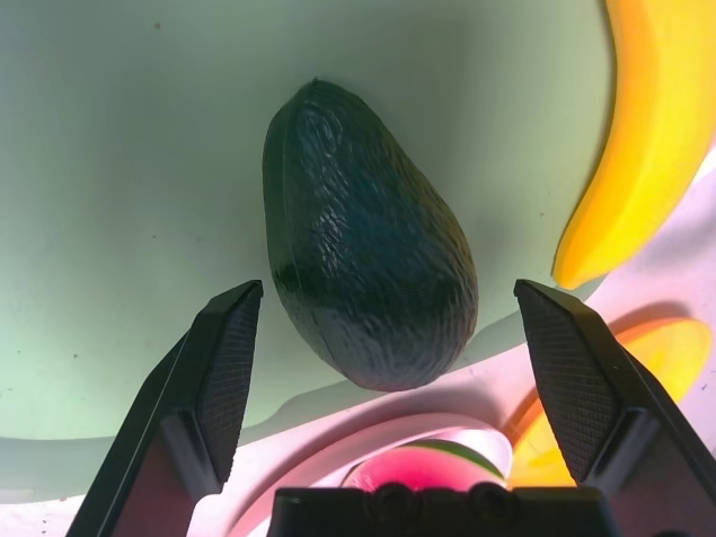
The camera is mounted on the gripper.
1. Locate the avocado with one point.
(359, 225)
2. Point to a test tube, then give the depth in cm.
not in frame
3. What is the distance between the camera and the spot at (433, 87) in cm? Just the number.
15
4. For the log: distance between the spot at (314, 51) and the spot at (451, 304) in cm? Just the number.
8
